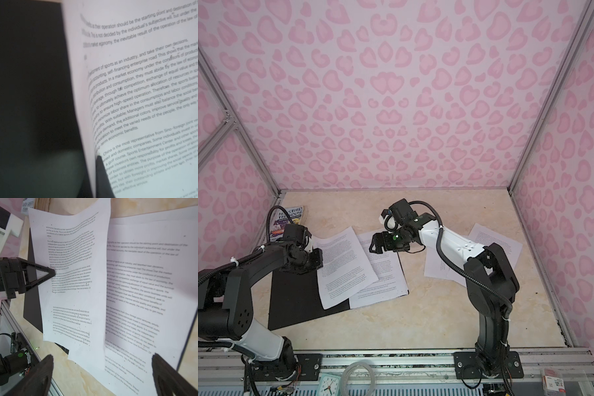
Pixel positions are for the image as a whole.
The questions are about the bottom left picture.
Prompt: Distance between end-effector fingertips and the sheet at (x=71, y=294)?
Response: 7.3 inches

